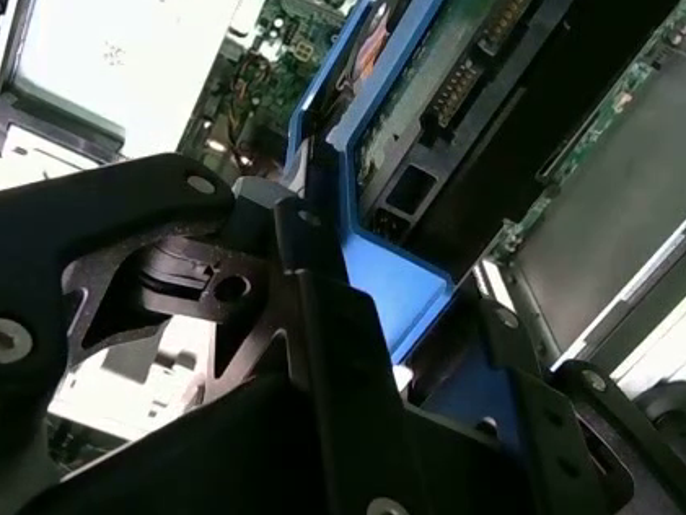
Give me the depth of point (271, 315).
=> Roughly 10.1 cm from the viewpoint.
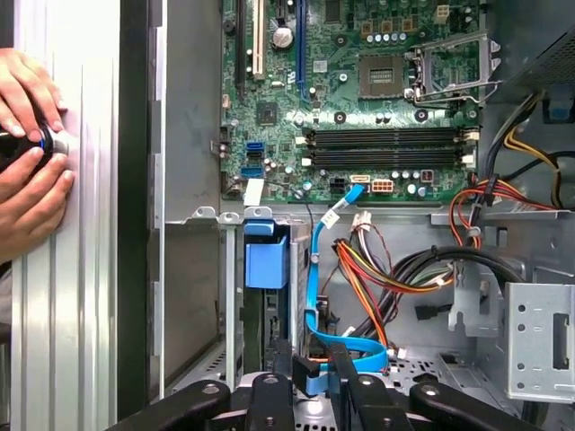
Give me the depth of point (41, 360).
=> Roughly 42.0 cm from the viewpoint.
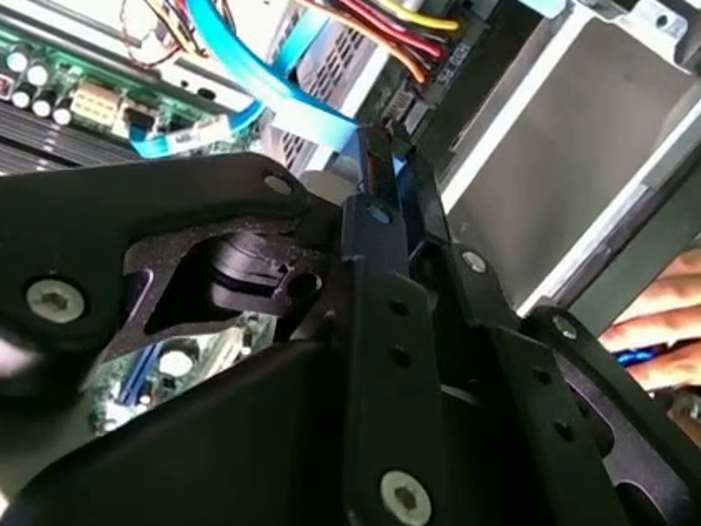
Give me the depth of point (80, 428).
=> Roughly 7.2 cm from the viewpoint.
